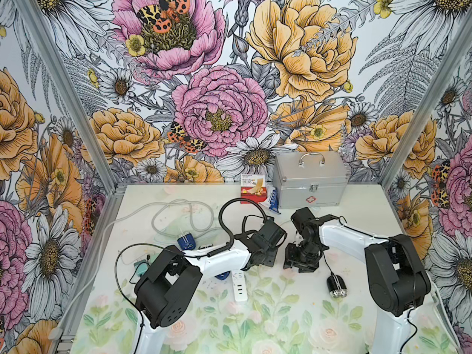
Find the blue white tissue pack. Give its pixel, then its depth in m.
(271, 203), 1.121 m
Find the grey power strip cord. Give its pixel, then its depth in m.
(137, 212), 1.143 m
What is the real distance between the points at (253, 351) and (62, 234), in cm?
70.4
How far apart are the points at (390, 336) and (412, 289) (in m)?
0.126
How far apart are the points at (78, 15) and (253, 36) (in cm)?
48.6
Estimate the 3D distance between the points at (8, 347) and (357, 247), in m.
0.863
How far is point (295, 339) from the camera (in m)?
0.840
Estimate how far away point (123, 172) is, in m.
1.229
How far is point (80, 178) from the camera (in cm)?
103.6
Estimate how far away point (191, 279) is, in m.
0.510
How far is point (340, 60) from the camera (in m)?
0.886
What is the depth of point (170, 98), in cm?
97.0
